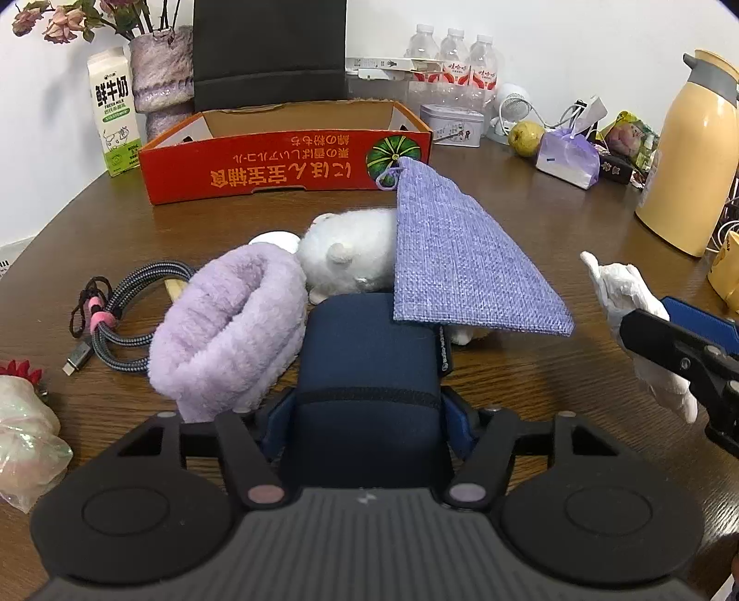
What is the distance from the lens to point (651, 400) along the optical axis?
0.554 feet

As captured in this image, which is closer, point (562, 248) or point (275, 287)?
point (275, 287)

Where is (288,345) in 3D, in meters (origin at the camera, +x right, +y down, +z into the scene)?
(-0.038, 0.018, 0.163)

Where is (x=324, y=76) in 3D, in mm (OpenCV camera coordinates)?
(-68, -367, 454)

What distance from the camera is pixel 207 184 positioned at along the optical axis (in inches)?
12.96

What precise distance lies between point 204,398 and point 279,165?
0.909 ft

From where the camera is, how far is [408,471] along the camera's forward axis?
11.2 cm

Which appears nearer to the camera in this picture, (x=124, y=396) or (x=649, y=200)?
(x=124, y=396)

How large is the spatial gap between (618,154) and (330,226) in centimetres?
80.9

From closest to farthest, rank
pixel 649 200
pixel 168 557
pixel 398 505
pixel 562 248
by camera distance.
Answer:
pixel 168 557, pixel 398 505, pixel 562 248, pixel 649 200

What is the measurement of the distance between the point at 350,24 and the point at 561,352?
2.103 ft

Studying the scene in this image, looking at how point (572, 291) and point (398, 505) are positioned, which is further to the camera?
point (572, 291)

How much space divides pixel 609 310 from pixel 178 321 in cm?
19.6

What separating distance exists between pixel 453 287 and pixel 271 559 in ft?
0.460

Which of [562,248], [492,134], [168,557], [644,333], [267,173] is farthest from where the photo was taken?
[492,134]

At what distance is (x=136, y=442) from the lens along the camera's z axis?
0.237 ft

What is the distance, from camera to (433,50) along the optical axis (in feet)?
1.660

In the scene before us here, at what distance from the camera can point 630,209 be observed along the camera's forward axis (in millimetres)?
425

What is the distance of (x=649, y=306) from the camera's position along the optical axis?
0.365ft

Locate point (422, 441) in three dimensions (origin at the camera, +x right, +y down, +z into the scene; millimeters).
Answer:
(20, 48, 118)

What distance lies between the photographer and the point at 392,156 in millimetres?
334

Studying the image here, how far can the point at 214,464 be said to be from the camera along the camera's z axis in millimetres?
135

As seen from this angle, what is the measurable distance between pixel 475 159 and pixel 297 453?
50.6 centimetres
